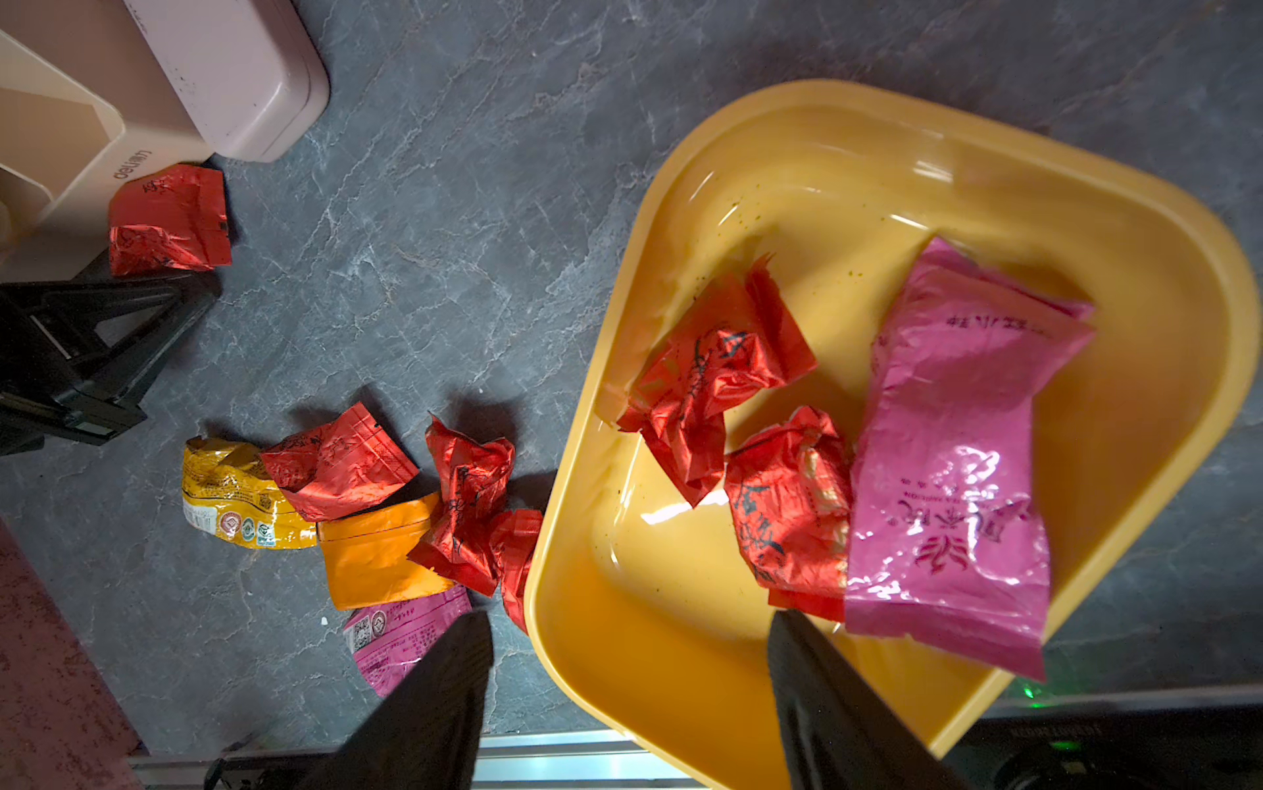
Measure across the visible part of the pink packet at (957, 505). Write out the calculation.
True size: about 12.2 cm
Opposite edges: (937, 646), (991, 272)
Size in the image = sqrt((991 - 937)^2 + (646 - 272)^2) = 378 px
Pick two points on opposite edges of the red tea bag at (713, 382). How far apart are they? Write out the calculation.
True size: about 7.6 cm
Opposite edges: (653, 454), (782, 301)
Size in the image = sqrt((782 - 653)^2 + (454 - 301)^2) = 200 px
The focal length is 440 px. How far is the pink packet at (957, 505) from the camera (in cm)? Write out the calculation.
Depth = focal length * true size / size in the image = 440 * 12.2 / 378 = 14.2 cm
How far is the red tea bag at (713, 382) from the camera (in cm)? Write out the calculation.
Depth = focal length * true size / size in the image = 440 * 7.6 / 200 = 16.7 cm
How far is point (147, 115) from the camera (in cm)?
22.5
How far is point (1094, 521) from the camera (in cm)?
13.2
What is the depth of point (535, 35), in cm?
19.9
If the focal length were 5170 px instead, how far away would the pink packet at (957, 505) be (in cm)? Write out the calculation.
Depth = focal length * true size / size in the image = 5170 * 12.2 / 378 = 166.9 cm
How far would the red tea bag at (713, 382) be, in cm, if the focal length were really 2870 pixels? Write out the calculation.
Depth = focal length * true size / size in the image = 2870 * 7.6 / 200 = 109.1 cm
